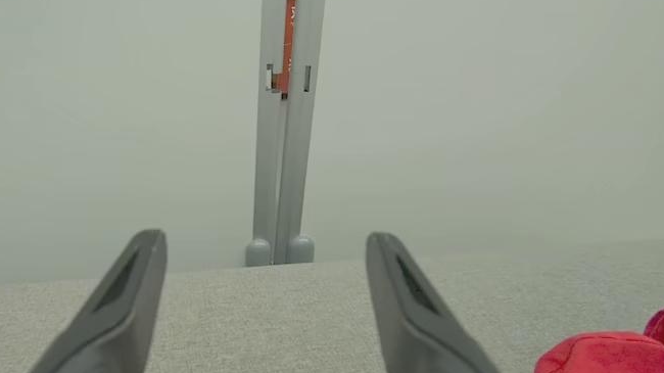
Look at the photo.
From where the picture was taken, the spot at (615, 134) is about 90.7cm away.
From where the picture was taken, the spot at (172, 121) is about 64.8cm away.
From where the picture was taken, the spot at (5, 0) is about 53.1cm away.
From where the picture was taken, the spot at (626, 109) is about 89.4cm away.
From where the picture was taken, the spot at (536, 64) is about 80.3cm away.
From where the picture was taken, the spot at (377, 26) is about 69.8cm away.
